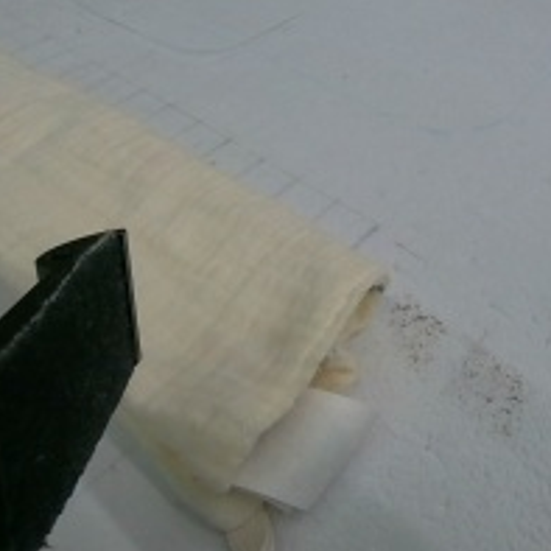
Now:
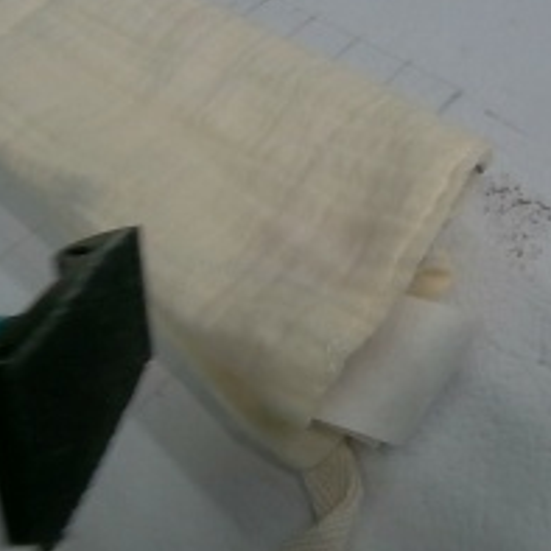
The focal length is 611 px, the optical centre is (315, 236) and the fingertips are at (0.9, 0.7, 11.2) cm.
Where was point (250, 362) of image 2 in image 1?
[184, 438]
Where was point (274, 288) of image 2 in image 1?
[208, 381]
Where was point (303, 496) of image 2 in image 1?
out of view
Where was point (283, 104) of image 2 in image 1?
[226, 233]
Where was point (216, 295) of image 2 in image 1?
[162, 385]
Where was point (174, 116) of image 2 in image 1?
[138, 238]
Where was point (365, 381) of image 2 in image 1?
[277, 456]
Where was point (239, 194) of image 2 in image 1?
[186, 304]
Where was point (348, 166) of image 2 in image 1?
[272, 285]
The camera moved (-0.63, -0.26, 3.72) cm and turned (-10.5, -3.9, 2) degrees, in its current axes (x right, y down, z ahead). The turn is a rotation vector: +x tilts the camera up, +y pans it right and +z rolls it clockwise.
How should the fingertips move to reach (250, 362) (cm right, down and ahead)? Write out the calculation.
Same point in image 1: (184, 438)
Lens distortion: small
Corrected for the turn = (184, 438) rotated by (10.5, 3.9, -2) degrees = (236, 321)
Parallax in y = 321 - 362 = -41 px
Pixels from centre = 321 - 236 = 85 px
Depth = (focal length * move down - pixels from centre * move ahead) / parallax = (611 * (-0.26) - 85 * 3.72) / (-41) = (-158.86 - 316.2) / (-41) = -475.06 / (-41) = 11.6 cm
Right of the camera = (x - centre x) * depth / focal length = (250 - 315) * 11.6 / 611 = -1.2 cm
Down from the camera = (y - centre y) * depth / focal length = (362 - 236) * 11.6 / 611 = 2.4 cm
From the fingertips = (right, down, depth) - fingertips = (-1.2, 2.4, 11.6) - (0.9, 0.7, 11.2) = (-2.1, 1.7, 0.4) cm
Between the fingers? maybe
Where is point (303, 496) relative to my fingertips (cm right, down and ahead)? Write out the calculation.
Same point in image 1: out of view, so can't triangulate
Estimated depth ≈ 12.1 cm
Right of the camera = (x - centre x) * depth / focal length = (303 - 315) * 12.1 / 611 = -0.2 cm
Down from the camera = (y - centre y) * depth / focal length = (496 - 236) * 12.1 / 611 = 5.1 cm
From the fingertips = (right, down, depth) - fingertips = (-0.2, 5.1, 12.1) - (0.9, 0.7, 11.2) = (-1.1, 4.4, 0.9) cm
Between the fingers? no
